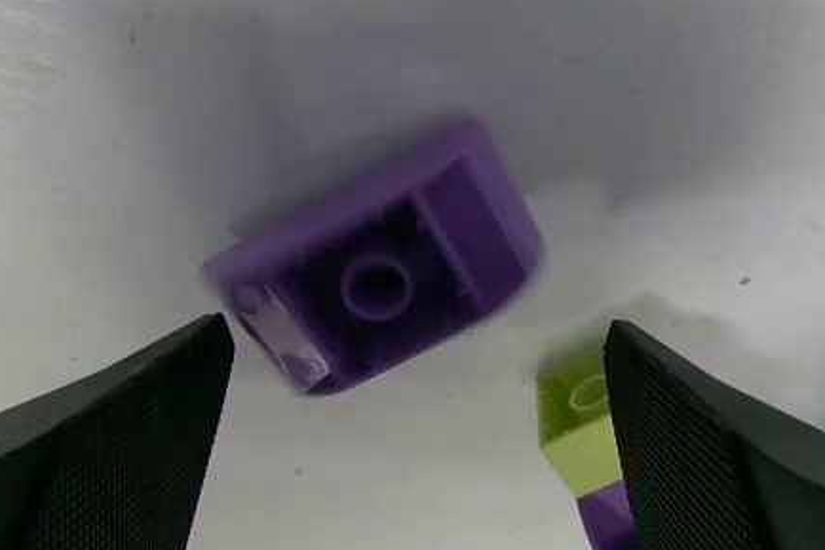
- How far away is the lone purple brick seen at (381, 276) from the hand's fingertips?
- 0.019 m.
